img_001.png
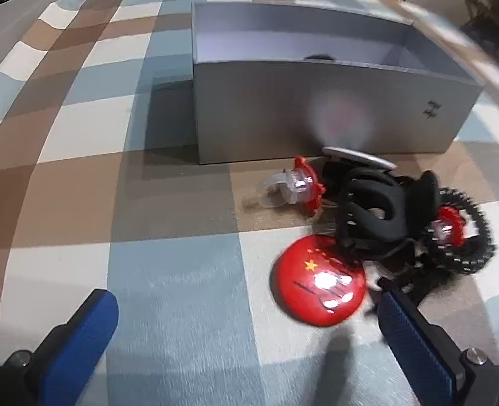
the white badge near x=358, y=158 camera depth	5.7 in.
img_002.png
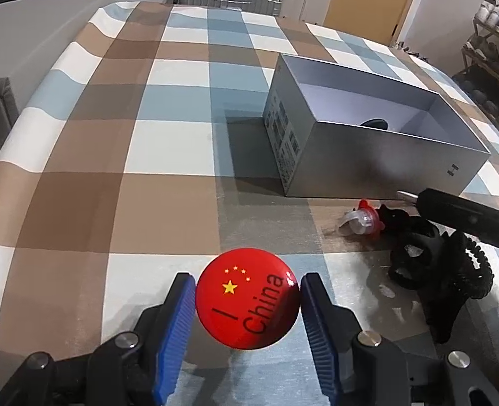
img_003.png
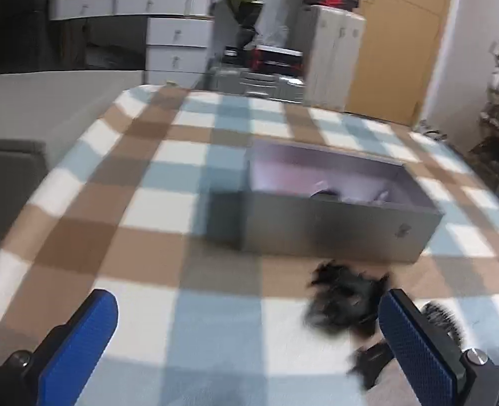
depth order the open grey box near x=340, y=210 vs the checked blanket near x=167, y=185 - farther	The checked blanket.
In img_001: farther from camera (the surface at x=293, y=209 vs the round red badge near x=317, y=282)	The surface at x=293, y=209.
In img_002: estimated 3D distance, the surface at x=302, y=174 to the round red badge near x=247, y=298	4.1 in.
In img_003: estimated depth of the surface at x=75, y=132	13.4 in.
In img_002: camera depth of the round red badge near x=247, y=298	4.6 in.
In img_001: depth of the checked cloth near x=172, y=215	6.0 in.
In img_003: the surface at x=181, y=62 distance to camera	60.6 in.
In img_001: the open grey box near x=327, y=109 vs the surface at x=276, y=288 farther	The open grey box near x=327, y=109.
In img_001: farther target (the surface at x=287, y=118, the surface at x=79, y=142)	The surface at x=79, y=142.
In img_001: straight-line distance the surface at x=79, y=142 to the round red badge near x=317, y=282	6.7 in.
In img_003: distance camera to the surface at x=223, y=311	8.1 in.
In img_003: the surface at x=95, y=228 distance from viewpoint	9.9 in.
